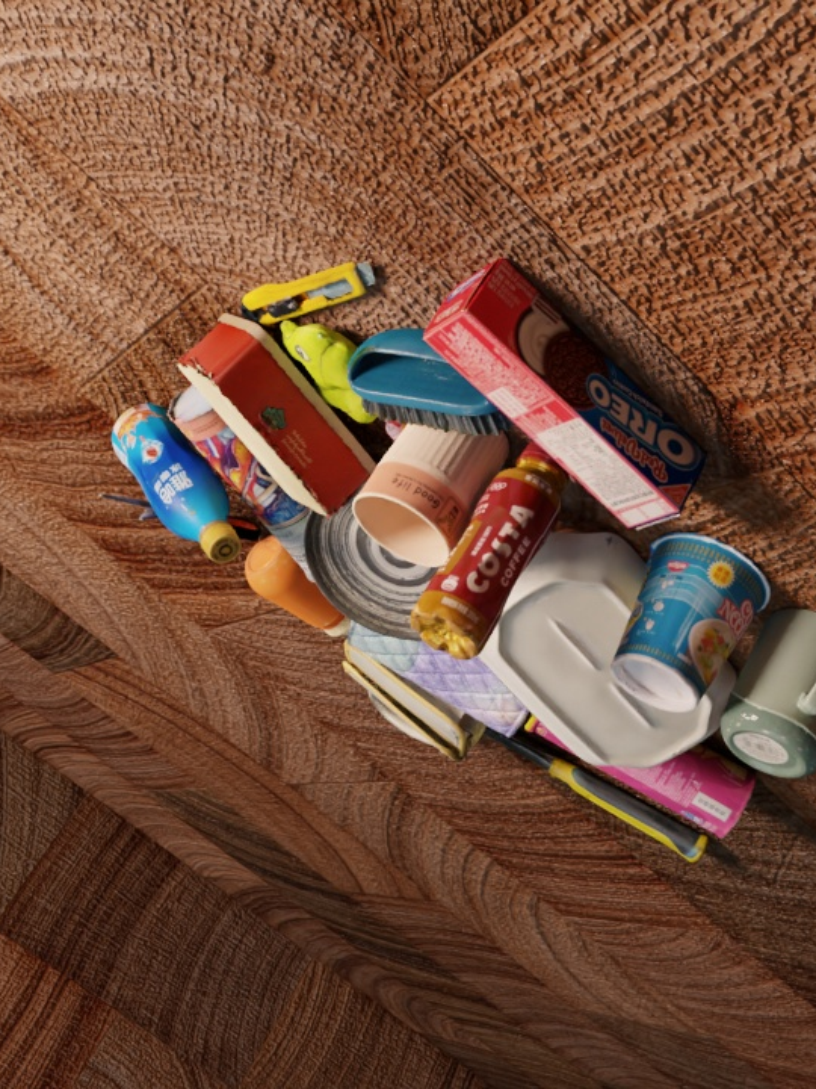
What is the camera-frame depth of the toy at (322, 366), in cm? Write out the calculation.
Edges: (289, 321), (370, 423)
Physical span across the line of sight ≈ 10.1 cm
Span in pixels = √((370 − 289)² + (423 − 321)²) = 130 px
Focal length ≈ 1390 px
Distance from the camera = focal length × physical span ÷ span in pixels = 1390 × 10.1 ÷ 130 = 108.0 cm
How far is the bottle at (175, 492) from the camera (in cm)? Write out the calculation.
Edges: (121, 414), (236, 558)
Physical span across the line of sight ≈ 16.5 cm
Span in pixels = √((236 − 121)² + (558 − 414)²) = 184 px
Distance from the camera = focal length × physical span ÷ span in pixels = 1390 × 16.5 ÷ 184 = 124.6 cm
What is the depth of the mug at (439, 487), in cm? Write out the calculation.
Edges: (491, 435), (412, 563)
Physical span across the line of sight ≈ 11.5 cm
Span in pixels = √((491 − 412)² + (563 − 435)²) = 150 px
Distance from the camera = focal length × physical span ÷ span in pixels = 1390 × 11.5 ÷ 150 = 106.6 cm
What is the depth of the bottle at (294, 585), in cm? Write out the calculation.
Edges: (255, 543), (338, 637)
Physical span across the line of sight ≈ 12.9 cm
Span in pixels = √((338 − 255)² + (637 − 543)²) = 125 px
Distance from the camera = focal length × physical span ÷ span in pixels = 1390 × 12.9 ÷ 125 = 143.4 cm
